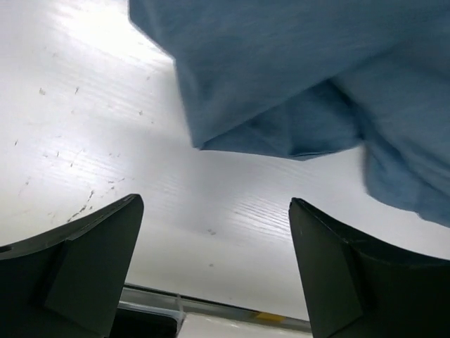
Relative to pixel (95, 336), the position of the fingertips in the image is higher.
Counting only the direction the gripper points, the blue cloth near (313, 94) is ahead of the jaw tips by 11.6 cm.
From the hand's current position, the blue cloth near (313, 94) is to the right.
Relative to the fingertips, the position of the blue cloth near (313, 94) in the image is higher.
